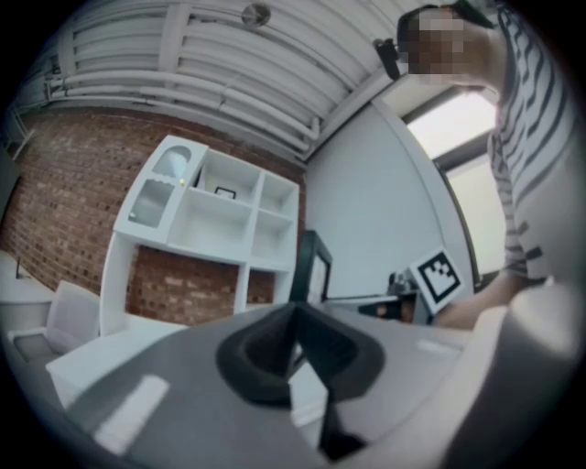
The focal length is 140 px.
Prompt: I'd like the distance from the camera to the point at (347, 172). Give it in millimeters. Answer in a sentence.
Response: In camera coordinates, the point at (347, 172) has a depth of 1121 millimeters.

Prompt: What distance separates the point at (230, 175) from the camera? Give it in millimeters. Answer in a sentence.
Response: The distance from the camera to the point at (230, 175) is 949 millimeters.

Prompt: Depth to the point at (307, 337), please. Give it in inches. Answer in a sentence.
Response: The point at (307, 337) appears at a camera distance of 3.4 inches.

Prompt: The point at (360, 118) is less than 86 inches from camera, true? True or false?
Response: true

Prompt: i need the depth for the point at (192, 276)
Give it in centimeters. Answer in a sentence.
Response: In camera coordinates, the point at (192, 276) has a depth of 75.4 centimeters.

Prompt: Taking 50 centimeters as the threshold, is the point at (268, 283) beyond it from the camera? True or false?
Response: true

